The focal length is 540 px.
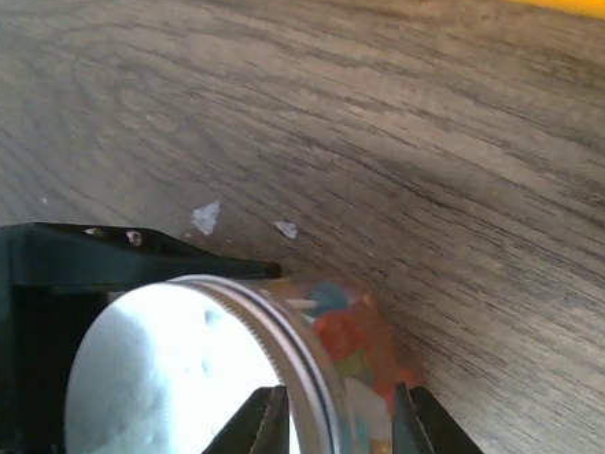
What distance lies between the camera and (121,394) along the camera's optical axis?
14.2 centimetres

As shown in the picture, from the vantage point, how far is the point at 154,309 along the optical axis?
0.444 feet

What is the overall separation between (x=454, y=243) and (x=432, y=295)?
0.018 meters

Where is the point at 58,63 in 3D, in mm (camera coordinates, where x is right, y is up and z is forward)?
(-131, 88, 292)

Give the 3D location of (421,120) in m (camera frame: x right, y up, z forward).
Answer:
(0.038, 0.034, 0.168)

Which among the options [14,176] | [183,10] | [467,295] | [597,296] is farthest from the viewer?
[14,176]

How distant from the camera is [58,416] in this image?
182mm

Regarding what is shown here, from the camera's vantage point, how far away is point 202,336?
126 mm

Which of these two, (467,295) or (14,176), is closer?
(467,295)

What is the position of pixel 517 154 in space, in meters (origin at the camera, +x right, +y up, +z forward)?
(0.062, 0.021, 0.151)

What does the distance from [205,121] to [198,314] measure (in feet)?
0.390

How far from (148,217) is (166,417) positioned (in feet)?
0.422

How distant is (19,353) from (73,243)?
1.53 inches

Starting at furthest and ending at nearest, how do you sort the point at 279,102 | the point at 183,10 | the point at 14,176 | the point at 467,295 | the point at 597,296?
the point at 14,176 > the point at 183,10 > the point at 279,102 > the point at 467,295 > the point at 597,296

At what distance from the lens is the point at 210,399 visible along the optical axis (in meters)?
0.123

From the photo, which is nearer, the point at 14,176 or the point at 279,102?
the point at 279,102

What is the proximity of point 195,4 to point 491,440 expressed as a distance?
203 millimetres

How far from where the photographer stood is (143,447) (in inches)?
5.40

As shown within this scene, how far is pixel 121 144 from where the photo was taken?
25.8 centimetres

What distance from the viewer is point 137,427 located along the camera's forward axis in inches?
5.44

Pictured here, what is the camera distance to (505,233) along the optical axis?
0.499 ft

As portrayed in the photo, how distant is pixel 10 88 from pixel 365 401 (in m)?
0.290

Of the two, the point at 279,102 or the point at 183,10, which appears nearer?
the point at 279,102
